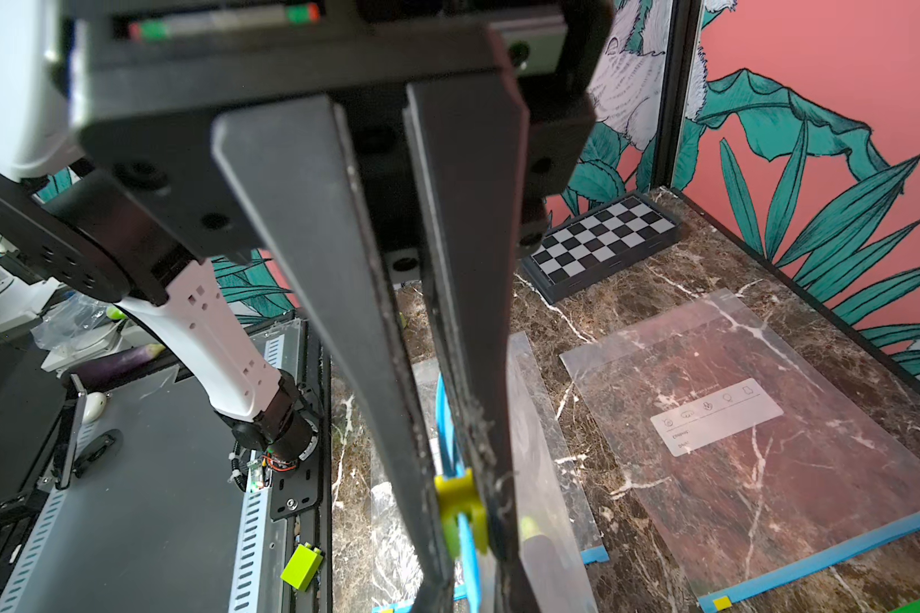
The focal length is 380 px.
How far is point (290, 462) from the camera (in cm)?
54.0
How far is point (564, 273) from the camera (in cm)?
61.8
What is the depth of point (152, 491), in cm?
59.0
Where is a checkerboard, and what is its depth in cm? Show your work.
Location: (623, 231)
Endpoints: (529, 277), (660, 213)
Size in the image = √((660 − 529)² + (277 − 213)²) = 146 px
True size ≈ 24.5 cm
Distance = focal length × true size ÷ size in the image = 380 × 24.5 ÷ 146 = 63.8 cm
